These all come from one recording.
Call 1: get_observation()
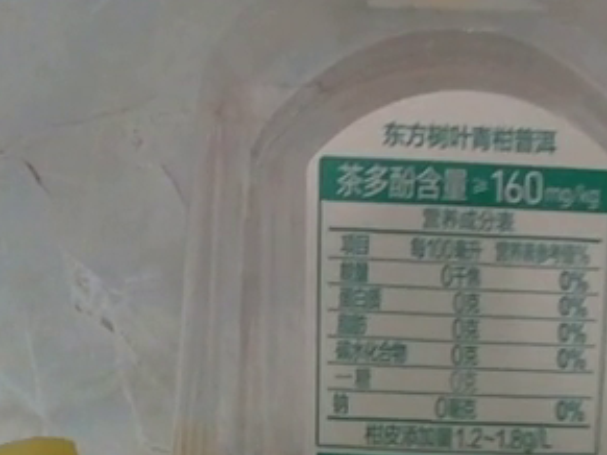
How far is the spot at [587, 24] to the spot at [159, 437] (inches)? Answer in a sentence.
Measured point to point, the spot at [587, 24] and the spot at [159, 437] are 3.9 inches apart.
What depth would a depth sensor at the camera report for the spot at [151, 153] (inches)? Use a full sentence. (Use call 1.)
The distance from the camera to the spot at [151, 153] comes out to 5.6 inches.
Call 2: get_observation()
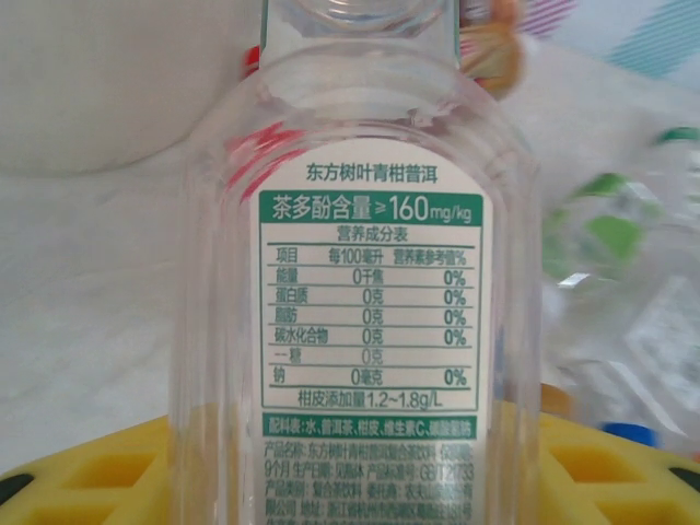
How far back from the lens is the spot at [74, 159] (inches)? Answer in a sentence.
In this image, the depth of the spot at [74, 159] is roughly 9.4 inches.
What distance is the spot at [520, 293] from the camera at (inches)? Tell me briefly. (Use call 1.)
The spot at [520, 293] is at a depth of 3.2 inches.
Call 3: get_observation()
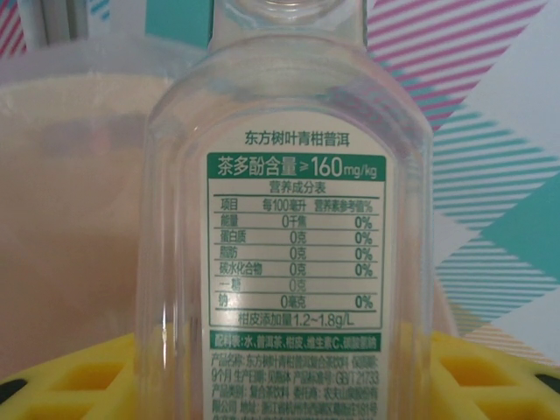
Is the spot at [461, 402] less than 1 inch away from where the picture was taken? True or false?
false
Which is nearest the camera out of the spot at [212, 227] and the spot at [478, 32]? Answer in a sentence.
Of the spot at [212, 227] and the spot at [478, 32], the one in front from the camera's view is the spot at [212, 227].
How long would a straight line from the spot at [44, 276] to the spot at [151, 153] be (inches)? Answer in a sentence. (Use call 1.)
The distance of the spot at [44, 276] from the spot at [151, 153] is about 1.0 inches.
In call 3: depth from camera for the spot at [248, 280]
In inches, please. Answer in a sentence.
Relative to the camera, the spot at [248, 280] sits at a depth of 2.7 inches.
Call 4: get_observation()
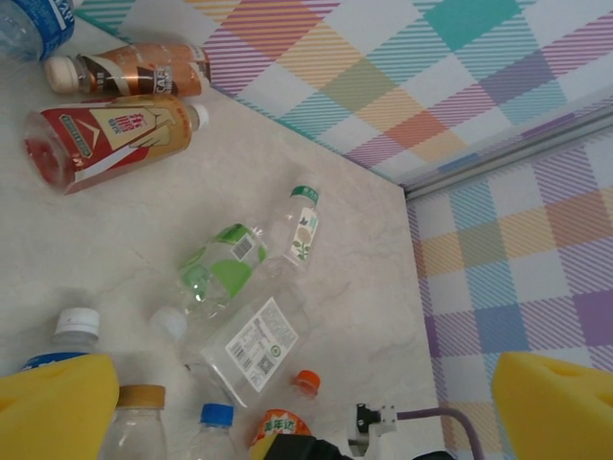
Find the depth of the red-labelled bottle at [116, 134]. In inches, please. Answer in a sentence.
The red-labelled bottle at [116, 134] appears at a camera distance of 13.0 inches.
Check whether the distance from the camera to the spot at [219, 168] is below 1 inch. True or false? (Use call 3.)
false
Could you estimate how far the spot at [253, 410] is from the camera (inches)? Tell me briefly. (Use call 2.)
The camera depth at the spot at [253, 410] is 2.4 inches.
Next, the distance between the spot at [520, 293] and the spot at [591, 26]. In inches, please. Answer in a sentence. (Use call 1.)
The real-world distance between the spot at [520, 293] and the spot at [591, 26] is approximately 2.9 inches.
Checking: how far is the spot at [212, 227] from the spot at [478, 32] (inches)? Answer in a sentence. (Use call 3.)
The distance from the spot at [212, 227] to the spot at [478, 32] is 9.3 inches.
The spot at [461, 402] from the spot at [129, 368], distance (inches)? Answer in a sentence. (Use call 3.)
distance from the spot at [461, 402] to the spot at [129, 368] is roughly 2.3 inches
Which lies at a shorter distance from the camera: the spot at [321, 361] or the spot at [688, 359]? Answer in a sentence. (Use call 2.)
Out of the spot at [321, 361] and the spot at [688, 359], closest to the camera is the spot at [321, 361].
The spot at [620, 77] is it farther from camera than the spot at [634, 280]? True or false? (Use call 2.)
true
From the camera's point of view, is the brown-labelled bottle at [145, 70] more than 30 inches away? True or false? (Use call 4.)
false
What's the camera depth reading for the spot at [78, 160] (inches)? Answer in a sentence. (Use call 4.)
Along the camera's viewing axis, the spot at [78, 160] is 11.9 inches out.
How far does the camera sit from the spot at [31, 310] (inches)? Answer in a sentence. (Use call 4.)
The spot at [31, 310] appears at a camera distance of 11.9 inches.
